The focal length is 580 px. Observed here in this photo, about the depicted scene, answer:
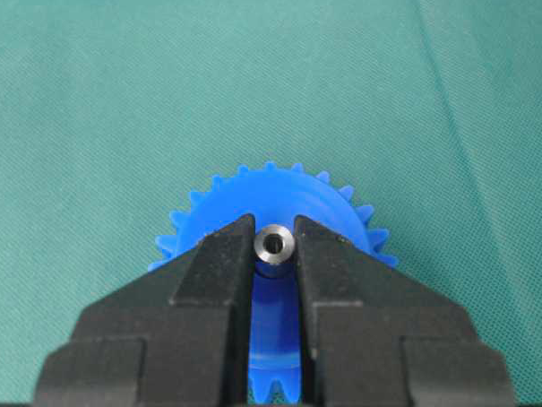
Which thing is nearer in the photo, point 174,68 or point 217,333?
point 217,333

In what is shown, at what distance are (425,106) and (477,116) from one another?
0.02 m

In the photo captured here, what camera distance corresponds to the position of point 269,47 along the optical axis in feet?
0.84

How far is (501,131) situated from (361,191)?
6.5 cm

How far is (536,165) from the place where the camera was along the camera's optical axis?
9.12 inches

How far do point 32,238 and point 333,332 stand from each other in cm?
16.4

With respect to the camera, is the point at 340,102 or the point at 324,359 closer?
the point at 324,359

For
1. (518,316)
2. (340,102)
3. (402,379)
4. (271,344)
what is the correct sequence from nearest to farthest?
(402,379), (271,344), (518,316), (340,102)

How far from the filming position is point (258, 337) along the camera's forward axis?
0.520ft

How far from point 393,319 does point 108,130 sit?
0.18m

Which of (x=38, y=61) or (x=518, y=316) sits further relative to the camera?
(x=38, y=61)

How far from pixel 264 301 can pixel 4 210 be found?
12.3 centimetres

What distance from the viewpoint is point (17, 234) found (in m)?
0.22

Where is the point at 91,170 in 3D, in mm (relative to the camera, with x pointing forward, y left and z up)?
(232, 71, 13)

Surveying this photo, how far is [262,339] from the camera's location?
15.8 cm

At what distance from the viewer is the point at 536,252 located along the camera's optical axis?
8.52 inches

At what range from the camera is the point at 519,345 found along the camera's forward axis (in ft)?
0.66

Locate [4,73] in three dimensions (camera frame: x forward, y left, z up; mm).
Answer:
(252, 114, 56)

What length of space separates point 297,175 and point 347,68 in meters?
0.09

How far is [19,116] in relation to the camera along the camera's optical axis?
0.796 feet

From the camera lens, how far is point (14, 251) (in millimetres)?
218

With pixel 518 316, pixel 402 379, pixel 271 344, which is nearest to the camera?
pixel 402 379

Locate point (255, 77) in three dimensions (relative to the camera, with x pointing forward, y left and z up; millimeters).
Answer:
(250, 7, 54)
